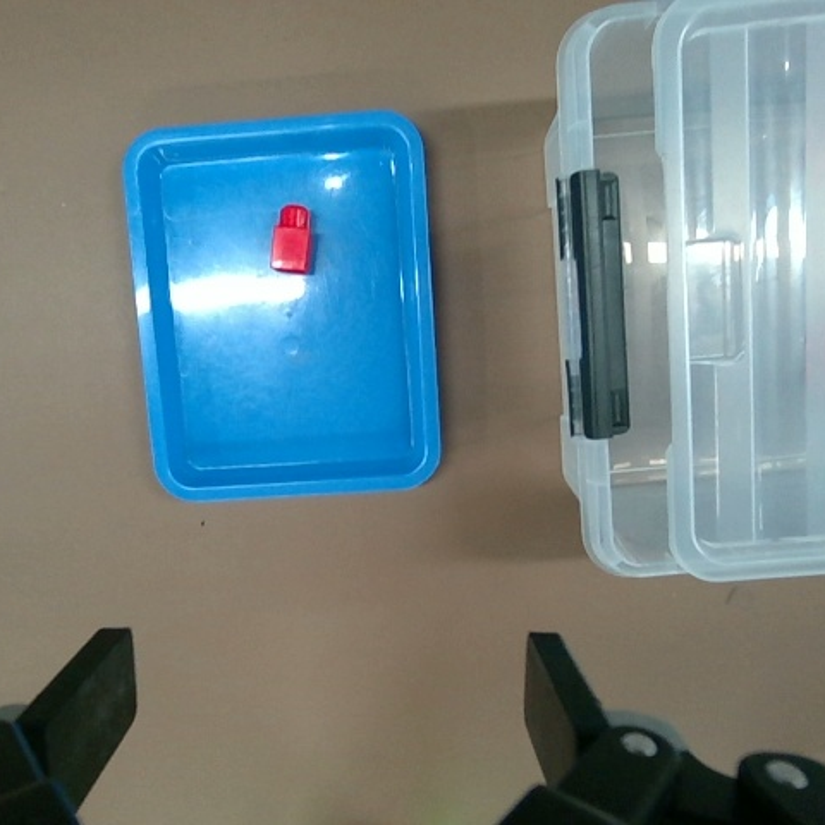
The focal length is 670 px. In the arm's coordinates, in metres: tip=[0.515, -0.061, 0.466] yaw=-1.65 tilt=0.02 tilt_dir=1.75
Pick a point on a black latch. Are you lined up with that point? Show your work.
Black latch: at (590, 215)
Going straight down, the gripper lands at: (373, 438)
Error right in the image ≈ 0.150 m
Error up in the image ≈ 0.166 m
Image right, in the arm's axes = (cos(yaw), sin(yaw)) = (cos(-1.65), sin(-1.65)) = (-0.079, -0.997)
Image up, in the arm's axes = (-sin(yaw), cos(yaw)) = (0.997, -0.079)
Move = error right × image right + error up × image up = 0.150 × (-0.079, -0.997) + 0.166 × (0.997, -0.079) = (0.154, -0.163) m
Target = tip + move = (0.515, -0.061) + (0.154, -0.163) = (0.669, -0.224) m
Length of the move = √(0.154² + (-0.163)²) = 0.224 m
Lined up (within 0.02 m)? 0.224 ≥ 0.02, so no
